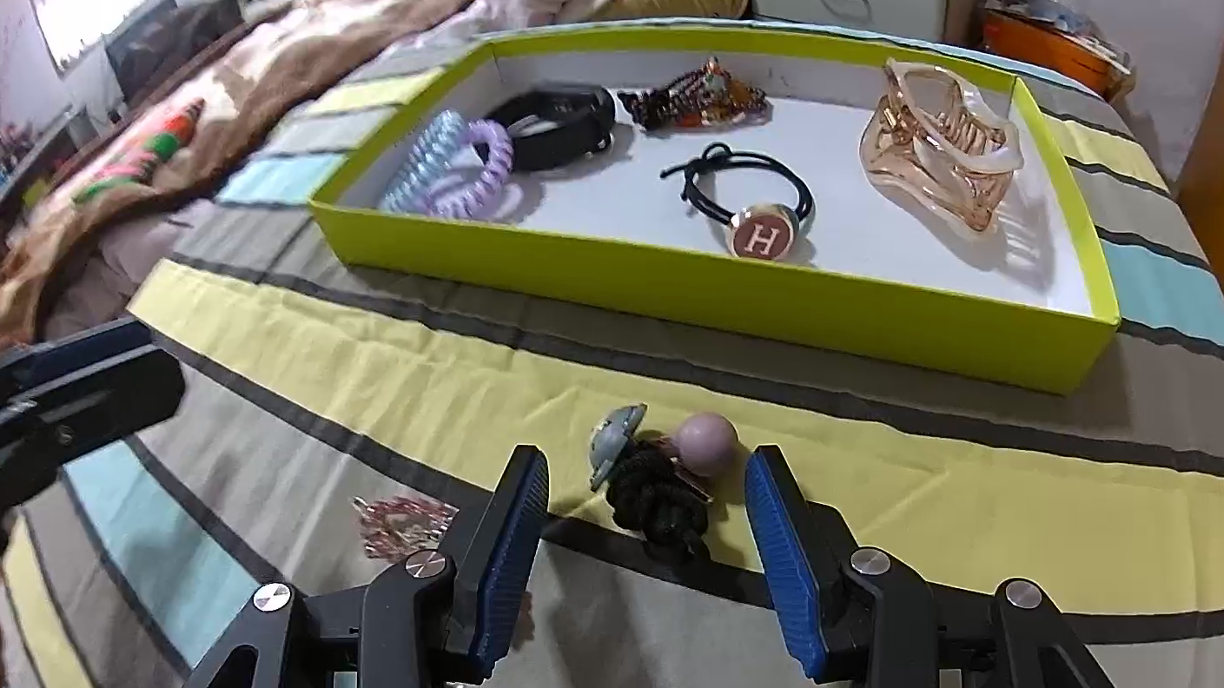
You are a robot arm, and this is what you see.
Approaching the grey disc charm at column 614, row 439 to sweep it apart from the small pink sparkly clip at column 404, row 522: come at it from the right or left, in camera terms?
left
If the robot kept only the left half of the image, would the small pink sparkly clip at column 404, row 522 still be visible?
yes
